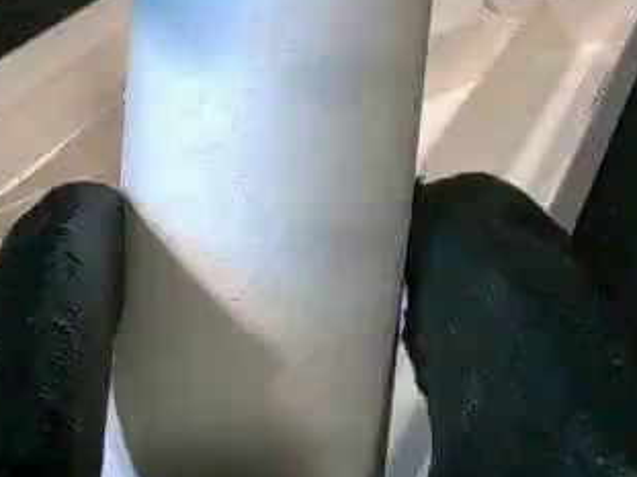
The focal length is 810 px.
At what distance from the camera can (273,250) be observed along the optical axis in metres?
0.10

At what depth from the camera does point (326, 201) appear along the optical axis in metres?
0.10

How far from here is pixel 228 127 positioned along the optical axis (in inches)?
3.80

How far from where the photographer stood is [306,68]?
0.314 ft

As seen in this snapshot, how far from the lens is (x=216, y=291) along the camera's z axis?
9.8cm

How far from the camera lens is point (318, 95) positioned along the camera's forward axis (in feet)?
0.32

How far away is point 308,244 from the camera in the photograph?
98mm

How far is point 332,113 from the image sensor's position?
9.7 centimetres

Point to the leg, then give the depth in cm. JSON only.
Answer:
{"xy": [271, 54], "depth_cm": 9.5}
